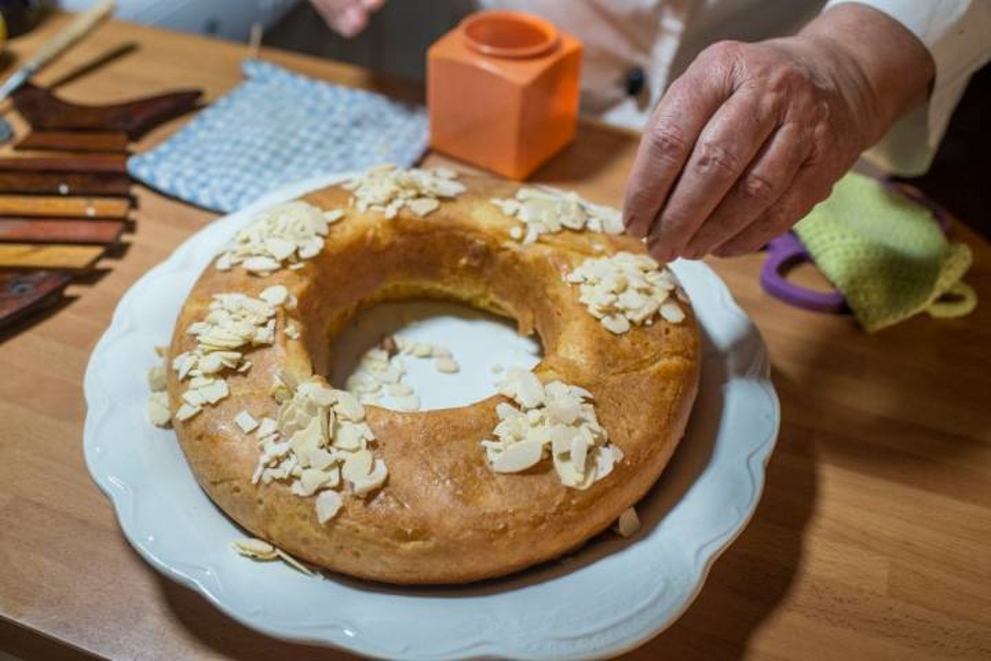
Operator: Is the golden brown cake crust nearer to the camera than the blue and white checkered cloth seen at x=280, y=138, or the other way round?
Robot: the golden brown cake crust
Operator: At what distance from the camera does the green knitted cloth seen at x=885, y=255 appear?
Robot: Looks like 718 millimetres.
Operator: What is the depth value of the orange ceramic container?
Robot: 756 millimetres, roughly.
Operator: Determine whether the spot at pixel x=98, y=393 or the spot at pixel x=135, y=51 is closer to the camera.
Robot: The closer one is the spot at pixel x=98, y=393.
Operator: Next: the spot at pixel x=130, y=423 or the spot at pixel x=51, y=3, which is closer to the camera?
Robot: The spot at pixel x=130, y=423 is the nearer one.
